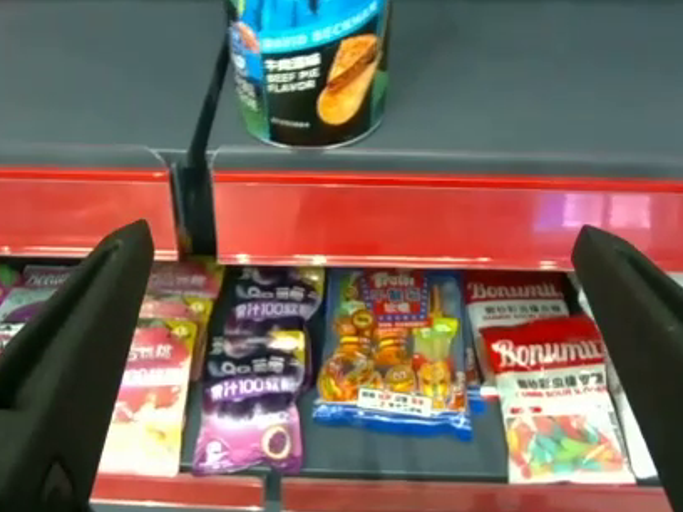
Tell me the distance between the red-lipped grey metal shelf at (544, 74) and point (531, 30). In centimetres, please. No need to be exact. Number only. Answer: 4
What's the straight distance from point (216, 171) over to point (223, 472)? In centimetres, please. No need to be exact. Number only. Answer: 41
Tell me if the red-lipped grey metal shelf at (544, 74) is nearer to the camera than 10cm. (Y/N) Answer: N.
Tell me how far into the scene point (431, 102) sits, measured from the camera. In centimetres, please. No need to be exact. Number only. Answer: 25
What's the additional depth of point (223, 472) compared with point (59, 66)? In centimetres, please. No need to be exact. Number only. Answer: 27
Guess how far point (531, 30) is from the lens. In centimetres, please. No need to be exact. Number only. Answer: 29
